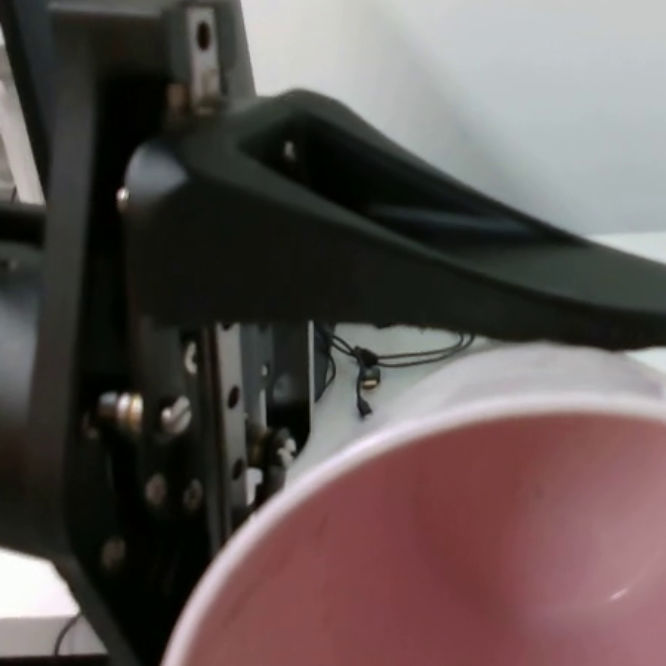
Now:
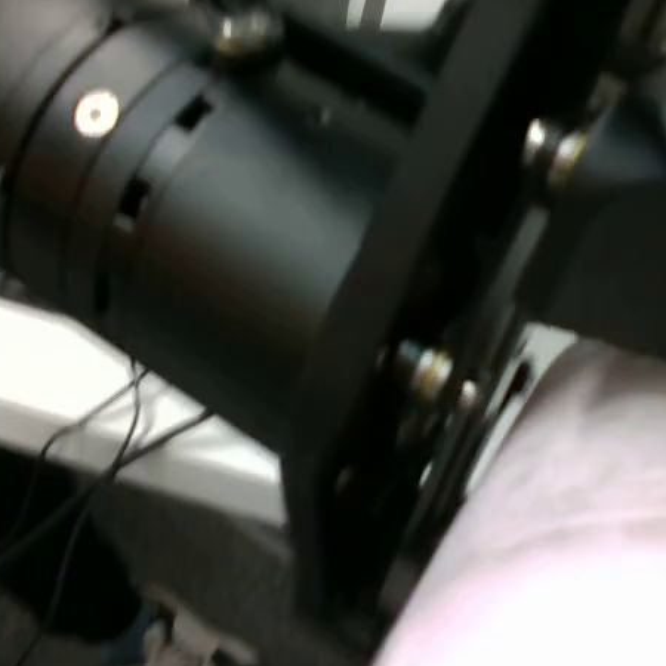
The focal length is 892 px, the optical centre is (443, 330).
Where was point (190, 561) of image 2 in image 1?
out of view
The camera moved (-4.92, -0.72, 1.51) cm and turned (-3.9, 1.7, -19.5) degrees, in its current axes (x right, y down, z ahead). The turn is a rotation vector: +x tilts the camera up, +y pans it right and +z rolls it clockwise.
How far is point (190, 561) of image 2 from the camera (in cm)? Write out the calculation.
In image 1: out of view, so can't triangulate
Estimated depth ≈ 142.0 cm
